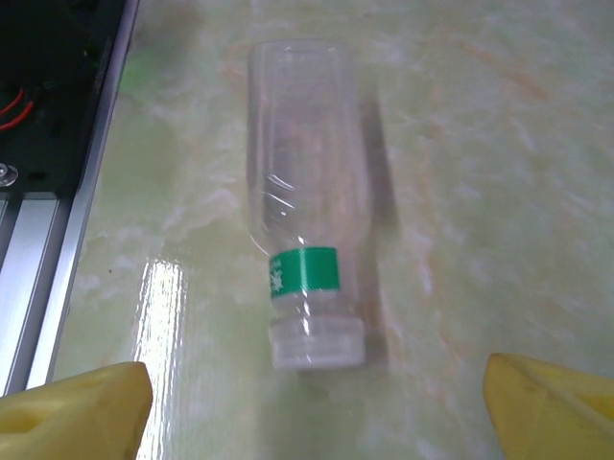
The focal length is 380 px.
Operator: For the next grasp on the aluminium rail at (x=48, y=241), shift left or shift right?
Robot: left
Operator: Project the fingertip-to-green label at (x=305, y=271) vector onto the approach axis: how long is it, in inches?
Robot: roughly 2.5in
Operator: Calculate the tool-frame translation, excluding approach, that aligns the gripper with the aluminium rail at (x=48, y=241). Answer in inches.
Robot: left by 5.9in and down by 0.8in
